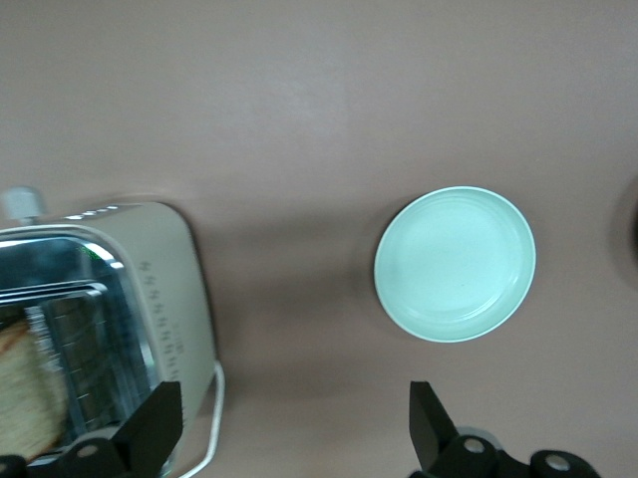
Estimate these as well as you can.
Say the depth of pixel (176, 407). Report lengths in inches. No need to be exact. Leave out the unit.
6
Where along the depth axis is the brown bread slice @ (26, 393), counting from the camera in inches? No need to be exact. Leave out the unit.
12
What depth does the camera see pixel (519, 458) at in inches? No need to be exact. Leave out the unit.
22
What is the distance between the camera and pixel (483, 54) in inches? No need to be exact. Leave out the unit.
17
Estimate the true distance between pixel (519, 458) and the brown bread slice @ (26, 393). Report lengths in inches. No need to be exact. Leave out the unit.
25
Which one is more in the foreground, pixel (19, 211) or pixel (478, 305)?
pixel (19, 211)
